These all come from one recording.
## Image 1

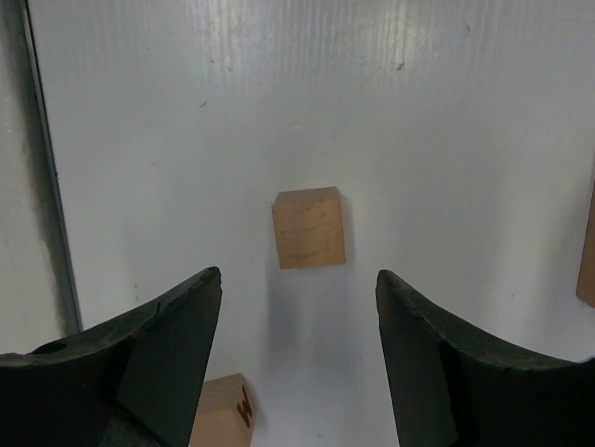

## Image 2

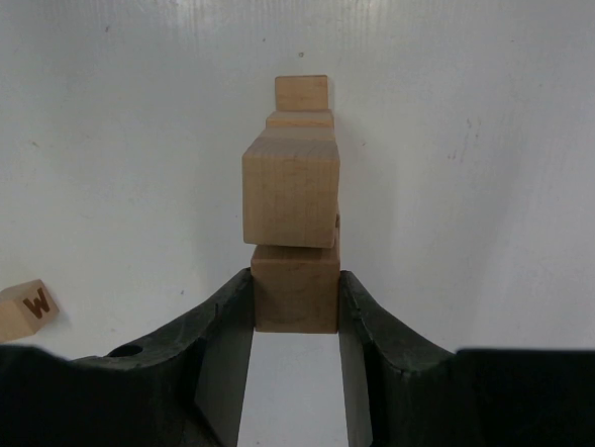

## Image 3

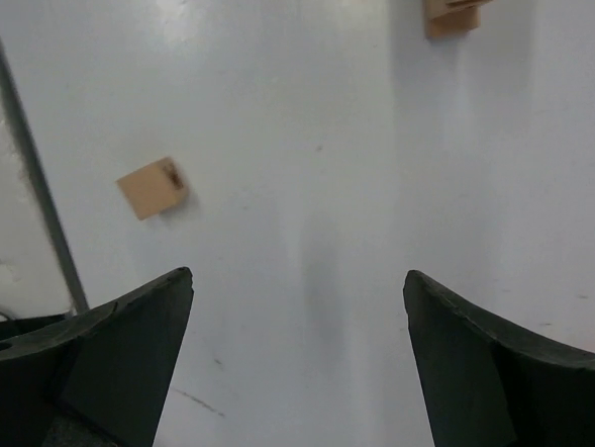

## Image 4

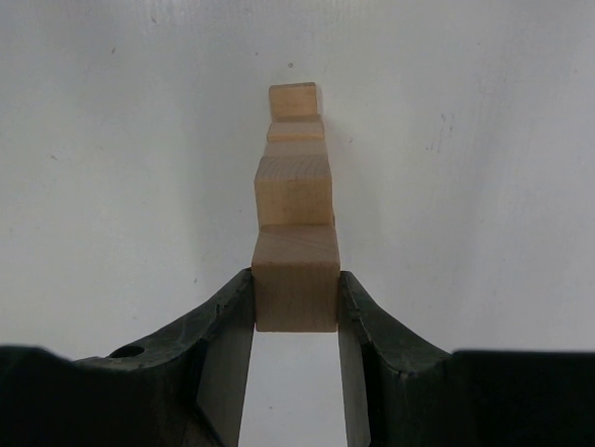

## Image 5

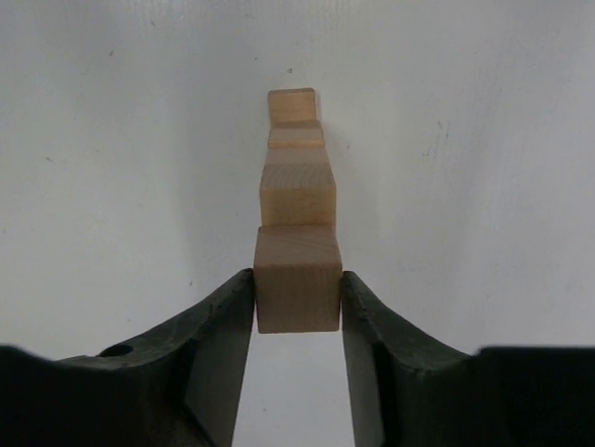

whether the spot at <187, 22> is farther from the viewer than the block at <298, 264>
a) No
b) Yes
b
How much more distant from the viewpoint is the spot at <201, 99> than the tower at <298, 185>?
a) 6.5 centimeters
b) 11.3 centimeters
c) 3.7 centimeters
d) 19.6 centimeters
b
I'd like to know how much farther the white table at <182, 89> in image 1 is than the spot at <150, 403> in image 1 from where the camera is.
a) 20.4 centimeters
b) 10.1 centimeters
b
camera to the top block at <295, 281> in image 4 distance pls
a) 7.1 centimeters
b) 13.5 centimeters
b
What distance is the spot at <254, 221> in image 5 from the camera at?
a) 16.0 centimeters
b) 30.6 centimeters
b
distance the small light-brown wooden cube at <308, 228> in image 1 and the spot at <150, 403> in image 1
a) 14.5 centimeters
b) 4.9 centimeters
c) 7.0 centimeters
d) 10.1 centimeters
d
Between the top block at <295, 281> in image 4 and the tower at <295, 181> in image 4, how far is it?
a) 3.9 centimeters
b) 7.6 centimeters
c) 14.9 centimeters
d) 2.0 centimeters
a
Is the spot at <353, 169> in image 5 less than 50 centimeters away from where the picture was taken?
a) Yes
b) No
a
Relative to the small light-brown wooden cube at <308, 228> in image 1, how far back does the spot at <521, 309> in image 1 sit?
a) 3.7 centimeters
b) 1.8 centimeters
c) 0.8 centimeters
a
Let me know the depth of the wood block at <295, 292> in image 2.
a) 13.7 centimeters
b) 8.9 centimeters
a
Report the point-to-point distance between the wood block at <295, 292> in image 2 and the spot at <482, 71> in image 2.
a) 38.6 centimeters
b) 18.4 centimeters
b
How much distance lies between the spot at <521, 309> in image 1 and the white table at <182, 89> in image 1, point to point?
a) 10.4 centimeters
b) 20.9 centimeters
b
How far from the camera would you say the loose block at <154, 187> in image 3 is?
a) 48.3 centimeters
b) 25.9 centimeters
b
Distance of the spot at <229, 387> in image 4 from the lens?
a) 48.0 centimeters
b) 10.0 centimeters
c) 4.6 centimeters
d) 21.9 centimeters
b
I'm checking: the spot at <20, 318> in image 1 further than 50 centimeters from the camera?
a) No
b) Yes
a
